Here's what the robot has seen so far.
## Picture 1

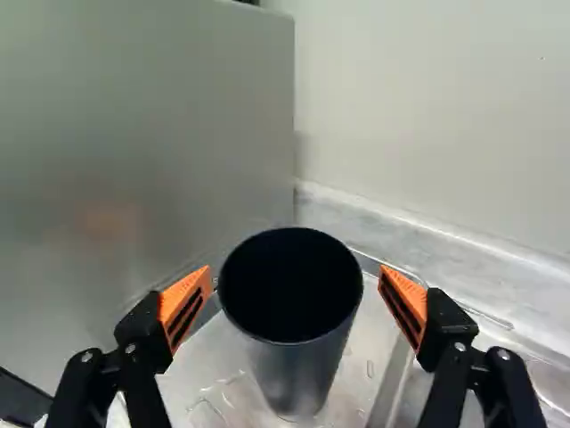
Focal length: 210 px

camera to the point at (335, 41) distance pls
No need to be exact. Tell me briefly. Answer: Approximately 28 centimeters.
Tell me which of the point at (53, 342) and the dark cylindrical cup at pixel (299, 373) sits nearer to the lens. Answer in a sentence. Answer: The nearer one is the dark cylindrical cup at pixel (299, 373).
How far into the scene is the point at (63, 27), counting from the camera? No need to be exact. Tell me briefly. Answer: Estimated at 11 centimeters.
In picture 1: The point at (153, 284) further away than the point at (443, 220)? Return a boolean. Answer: False
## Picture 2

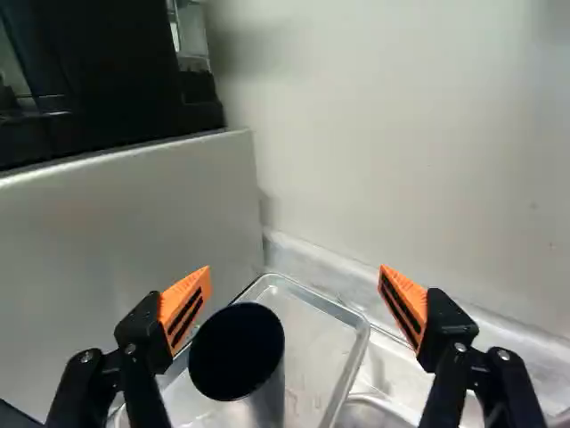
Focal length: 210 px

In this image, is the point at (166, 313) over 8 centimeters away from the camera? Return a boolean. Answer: True
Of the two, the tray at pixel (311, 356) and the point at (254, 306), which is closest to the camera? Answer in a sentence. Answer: That's the point at (254, 306).
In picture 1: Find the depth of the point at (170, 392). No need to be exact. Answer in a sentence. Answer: It's 22 centimeters away.
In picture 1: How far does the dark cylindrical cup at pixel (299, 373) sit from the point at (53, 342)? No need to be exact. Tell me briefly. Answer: approx 19 centimeters
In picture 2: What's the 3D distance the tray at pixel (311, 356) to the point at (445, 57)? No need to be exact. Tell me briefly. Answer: Estimated: 44 centimeters.
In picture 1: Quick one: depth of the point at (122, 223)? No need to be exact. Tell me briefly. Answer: Estimated at 17 centimeters.
